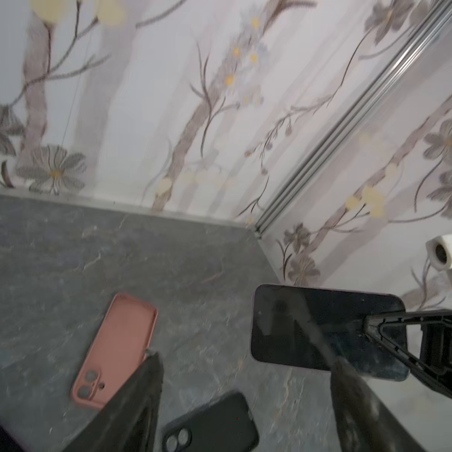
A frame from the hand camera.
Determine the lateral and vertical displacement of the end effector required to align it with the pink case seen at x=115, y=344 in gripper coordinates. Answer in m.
Left by 0.186 metres, then down by 0.221 metres.
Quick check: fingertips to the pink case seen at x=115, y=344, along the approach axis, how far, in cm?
19.3 centimetres.
